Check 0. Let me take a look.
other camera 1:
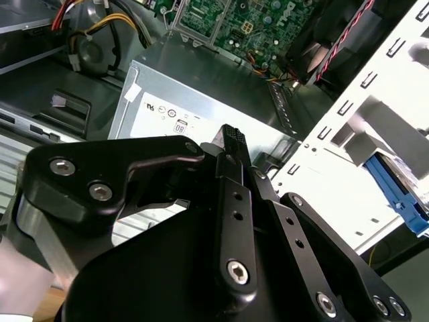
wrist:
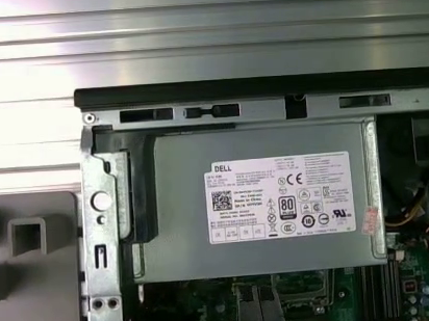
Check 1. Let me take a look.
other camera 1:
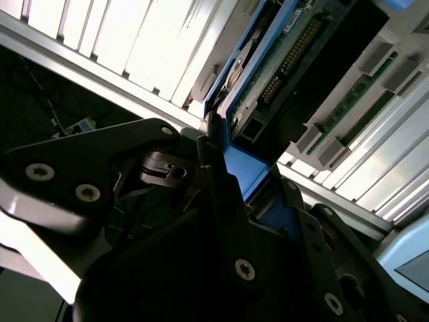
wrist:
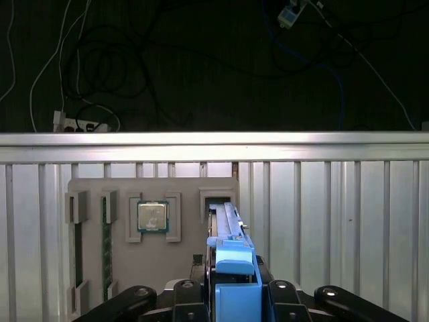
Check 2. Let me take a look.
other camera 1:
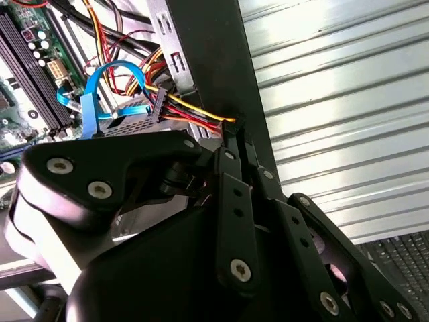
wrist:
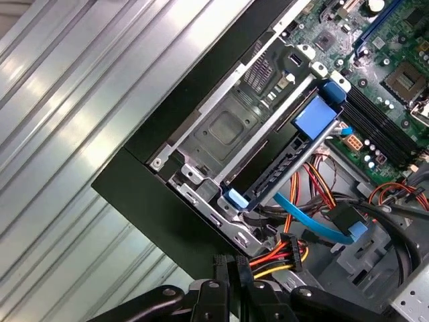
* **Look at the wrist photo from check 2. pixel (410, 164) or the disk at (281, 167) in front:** disk at (281, 167)
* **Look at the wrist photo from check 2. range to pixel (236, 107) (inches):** 13.7
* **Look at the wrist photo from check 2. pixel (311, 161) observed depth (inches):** 13.0
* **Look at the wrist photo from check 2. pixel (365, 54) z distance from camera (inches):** 12.8
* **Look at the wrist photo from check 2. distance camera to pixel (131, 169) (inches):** 7.0
